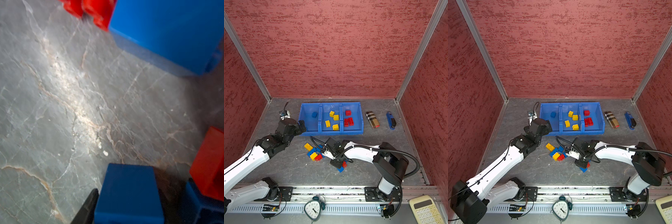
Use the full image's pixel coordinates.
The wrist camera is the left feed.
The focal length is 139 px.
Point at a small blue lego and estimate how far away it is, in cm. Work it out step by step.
Pixel: (128, 202)
Edge pixels: (96, 204), (161, 205)
Size in the image = √((161 − 96)² + (205 − 204)²) = 65 px
Real size ≈ 3.2 cm
Depth = focal length × real size ÷ size in the image = 139 × 3.2 ÷ 65 = 6.8 cm
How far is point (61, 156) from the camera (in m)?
0.100
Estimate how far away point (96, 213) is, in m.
0.064
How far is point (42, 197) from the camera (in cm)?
11.1
